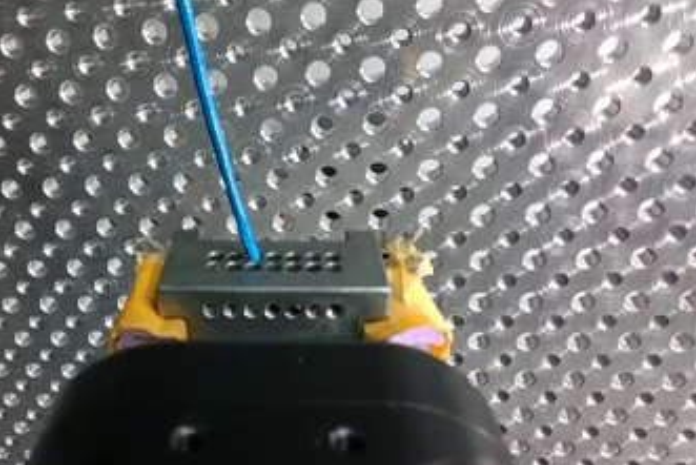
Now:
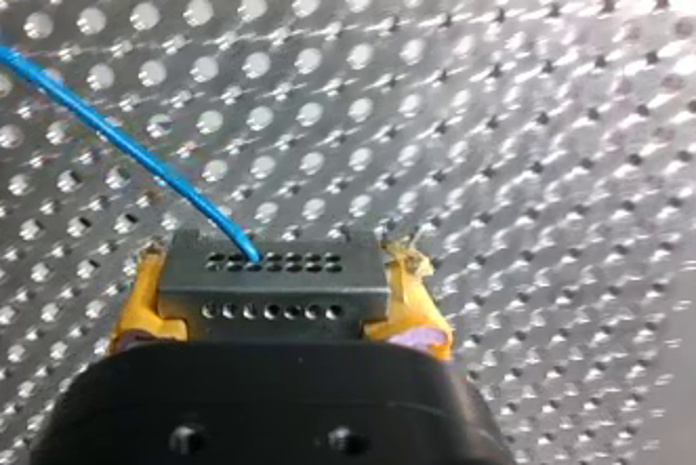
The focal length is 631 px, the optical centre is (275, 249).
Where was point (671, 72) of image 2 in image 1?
out of view
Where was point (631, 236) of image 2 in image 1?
out of view
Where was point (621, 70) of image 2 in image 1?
out of view
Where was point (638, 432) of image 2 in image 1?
out of view
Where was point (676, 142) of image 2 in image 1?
out of view
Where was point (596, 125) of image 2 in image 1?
out of view
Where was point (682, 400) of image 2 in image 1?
out of view
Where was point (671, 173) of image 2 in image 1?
out of view
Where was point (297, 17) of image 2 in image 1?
out of view
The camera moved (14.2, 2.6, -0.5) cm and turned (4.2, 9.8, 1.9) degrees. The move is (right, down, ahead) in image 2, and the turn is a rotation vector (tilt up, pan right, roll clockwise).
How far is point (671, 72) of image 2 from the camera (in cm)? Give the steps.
Same point in image 1: out of view, so can't triangulate
Depth by eye ≈ 24.3 cm
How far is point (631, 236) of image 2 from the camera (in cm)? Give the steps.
Same point in image 1: out of view, so can't triangulate
Depth by eye ≈ 27.3 cm
